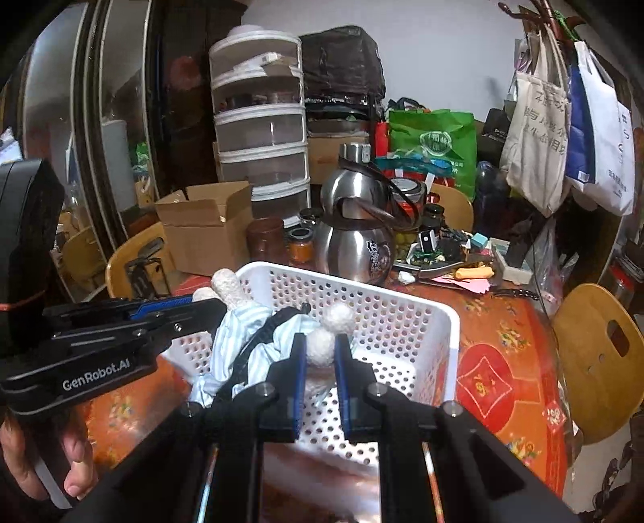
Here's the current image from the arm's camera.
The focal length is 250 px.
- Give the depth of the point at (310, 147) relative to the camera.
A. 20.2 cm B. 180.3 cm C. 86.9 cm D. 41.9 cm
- C
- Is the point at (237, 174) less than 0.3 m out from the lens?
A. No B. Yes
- A
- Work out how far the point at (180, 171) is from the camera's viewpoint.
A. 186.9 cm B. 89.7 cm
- B
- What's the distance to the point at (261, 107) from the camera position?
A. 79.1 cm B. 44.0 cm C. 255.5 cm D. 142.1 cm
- B
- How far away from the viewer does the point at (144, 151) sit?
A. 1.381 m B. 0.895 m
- A
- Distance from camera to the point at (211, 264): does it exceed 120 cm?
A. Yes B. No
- B
